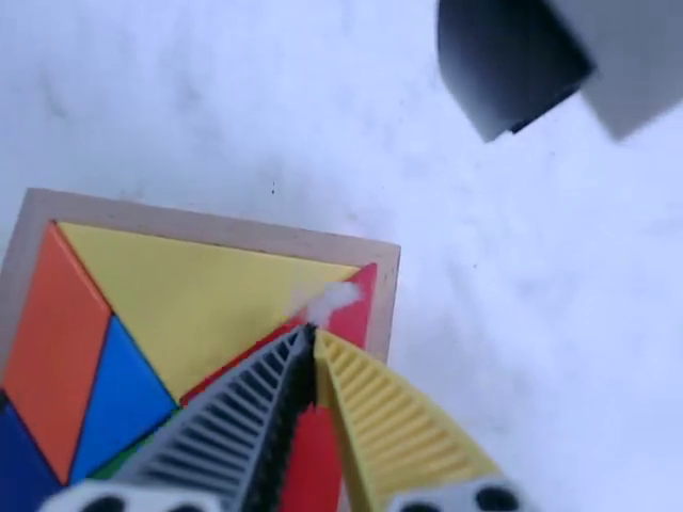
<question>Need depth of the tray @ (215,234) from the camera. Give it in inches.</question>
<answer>About 6.0 inches.</answer>
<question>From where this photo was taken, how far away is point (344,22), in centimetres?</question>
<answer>I'd say 18.4 centimetres.</answer>
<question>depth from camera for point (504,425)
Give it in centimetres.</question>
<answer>15.4 centimetres.</answer>
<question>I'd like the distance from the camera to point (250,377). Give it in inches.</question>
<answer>That's 4.0 inches.</answer>
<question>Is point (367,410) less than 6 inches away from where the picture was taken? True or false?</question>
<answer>True.</answer>
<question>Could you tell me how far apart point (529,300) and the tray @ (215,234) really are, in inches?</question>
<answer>Roughly 4.2 inches.</answer>
